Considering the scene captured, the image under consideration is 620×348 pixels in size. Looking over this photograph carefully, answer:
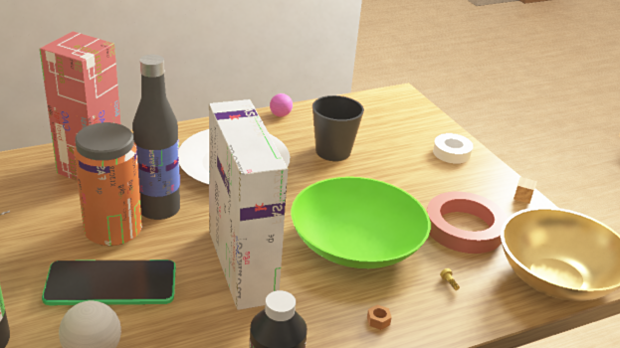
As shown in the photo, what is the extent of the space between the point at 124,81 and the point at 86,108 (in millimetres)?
426

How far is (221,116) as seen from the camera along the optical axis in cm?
89.3

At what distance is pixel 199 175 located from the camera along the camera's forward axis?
111.6 cm

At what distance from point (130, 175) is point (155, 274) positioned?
5.10 inches

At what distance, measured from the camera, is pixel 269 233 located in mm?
855

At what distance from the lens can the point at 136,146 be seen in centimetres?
98.5

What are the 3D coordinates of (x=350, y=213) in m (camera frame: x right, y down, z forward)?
(0.058, 0.056, 1.077)

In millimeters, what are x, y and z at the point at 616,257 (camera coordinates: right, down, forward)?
(397, 108, 998)

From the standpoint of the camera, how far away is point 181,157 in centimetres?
114.8

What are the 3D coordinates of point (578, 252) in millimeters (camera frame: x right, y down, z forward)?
(362, 106, 1035)

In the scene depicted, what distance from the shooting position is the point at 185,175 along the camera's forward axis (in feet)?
3.73

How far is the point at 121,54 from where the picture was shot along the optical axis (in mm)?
1400

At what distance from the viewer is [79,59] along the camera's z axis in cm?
98.2

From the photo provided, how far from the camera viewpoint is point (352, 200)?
1.08 meters
